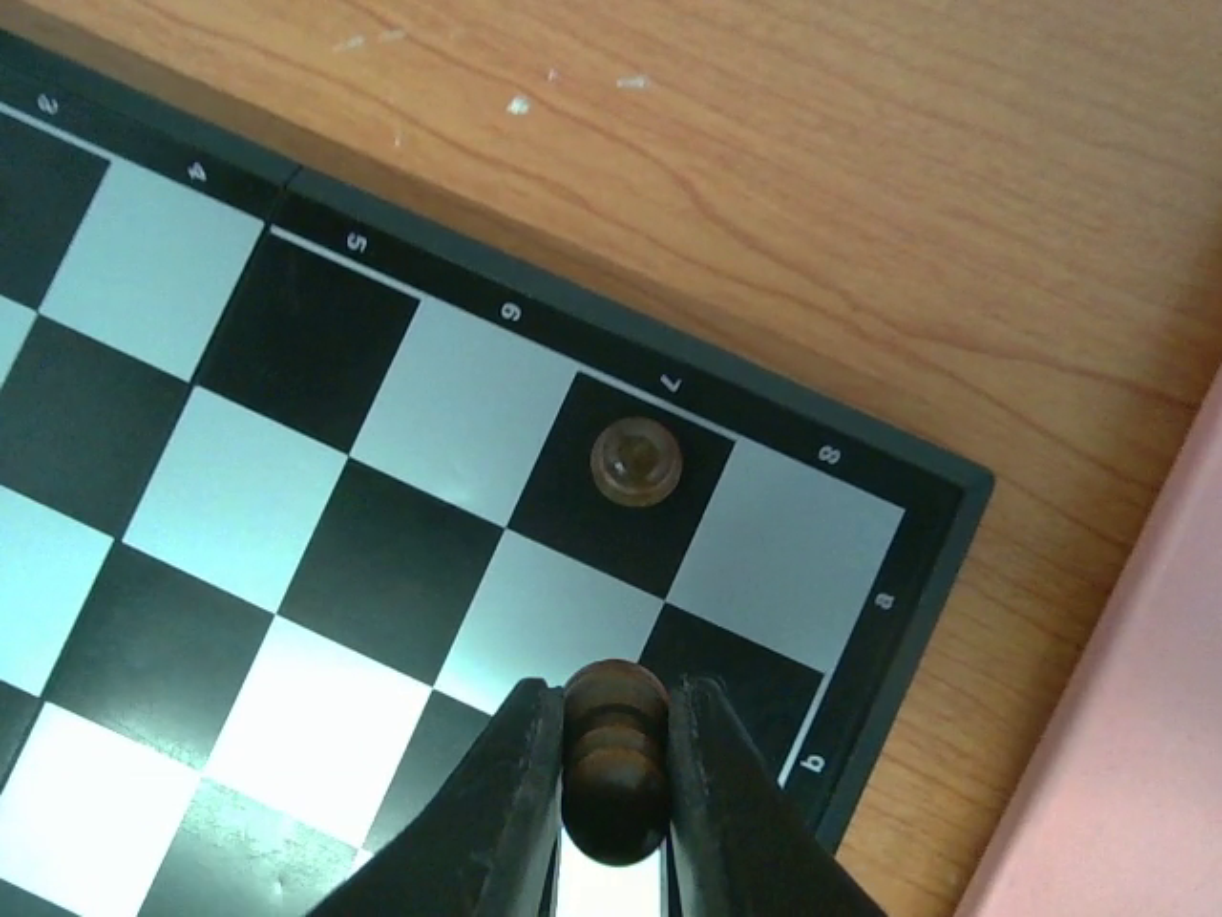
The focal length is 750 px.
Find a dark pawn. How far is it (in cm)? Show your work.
Position in the image: (613, 784)
Edge pixels: (615, 660), (615, 864)
Size in pixels = 864 - 660 = 204 px
True size ~ 2.3 cm
Distance from the camera = focal length * true size / size in pixels = 750 * 2.3 / 204 = 8.5 cm
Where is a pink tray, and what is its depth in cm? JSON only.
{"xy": [1110, 831], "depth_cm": 14.6}
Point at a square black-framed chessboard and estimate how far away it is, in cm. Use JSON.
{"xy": [308, 516], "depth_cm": 13.6}
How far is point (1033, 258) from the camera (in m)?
0.15
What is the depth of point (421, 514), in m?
0.14
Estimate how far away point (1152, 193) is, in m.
0.15
